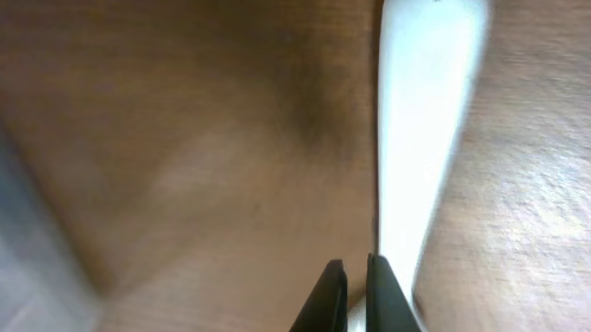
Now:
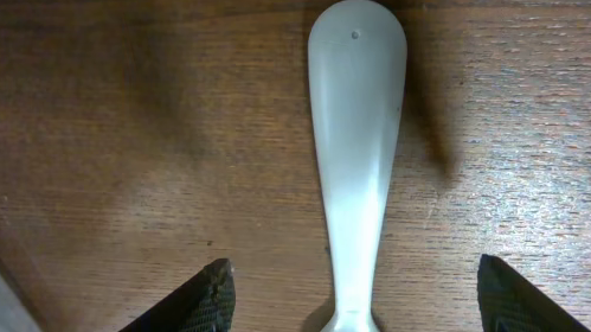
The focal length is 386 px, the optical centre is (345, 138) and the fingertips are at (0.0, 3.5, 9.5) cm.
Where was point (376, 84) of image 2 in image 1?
[453, 53]
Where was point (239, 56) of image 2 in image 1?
[307, 17]
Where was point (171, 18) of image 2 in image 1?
out of view
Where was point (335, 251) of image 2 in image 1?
[383, 224]
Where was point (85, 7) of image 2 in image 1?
out of view
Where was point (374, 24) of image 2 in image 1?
out of view
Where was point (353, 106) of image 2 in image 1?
[427, 74]
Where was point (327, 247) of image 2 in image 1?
[375, 218]
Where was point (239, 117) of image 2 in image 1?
[300, 83]
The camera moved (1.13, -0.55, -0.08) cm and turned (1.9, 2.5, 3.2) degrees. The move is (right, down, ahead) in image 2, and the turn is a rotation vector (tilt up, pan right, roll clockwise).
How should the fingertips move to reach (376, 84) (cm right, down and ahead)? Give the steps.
Match in image 1: (453, 53)
Lens distortion: small
Corrected for the turn = (453, 53) rotated by (-1.9, -2.5, -3.2) degrees = (430, 62)
Shift in x = 430 - 376 = 54 px
Pixels from centre = 430 - 345 = 85 px
Depth = (focal length × move right - pixels from centre × move ahead) / shift = (386 × 1.13 - 85 × (-0.08)) / 54 = (436.18 - (-6.8)) / 54 = 442.98 / 54 = 8.2 cm
Right of the camera = (x - centre x) × depth / focal length = (376 - 345) × 8.2 / 386 = 0.7 cm
Down from the camera = (y - centre y) × depth / focal length = (84 - 138) × 8.2 / 386 = -1.1 cm
From the fingertips = (right, down, depth) - fingertips = (0.7, -1.1, 8.2) - (0.0, 3.5, 9.5) = (0.7, -4.6, -1.3) cm
If I closed now, would that point be between the fingertips? no
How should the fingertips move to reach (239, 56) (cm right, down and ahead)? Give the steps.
Match in image 1: (307, 17)
Lens distortion: small
Corrected for the turn = (307, 17) rotated by (-1.9, -2.5, -3.2) degrees = (284, 33)
Shift in x = 284 - 239 = 45 px
Pixels from centre = 284 - 345 = -61 px
Depth = (focal length × move right - pixels from centre × move ahead) / shift = (386 × 1.13 - (-61) × (-0.08)) / 45 = (436.18 - 4.88) / 45 = 431.3 / 45 = 9.6 cm
Right of the camera = (x - centre x) × depth / focal length = (239 - 345) × 9.6 / 386 = -2.6 cm
Down from the camera = (y - centre y) × depth / focal length = (56 - 138) × 9.6 / 386 = -2.0 cm
From the fingertips = (right, down, depth) - fingertips = (-2.6, -2.0, 9.6) - (0.0, 3.5, 9.5) = (-2.6, -5.5, 0.1) cm
If I closed now, would that point be between the fingertips? no
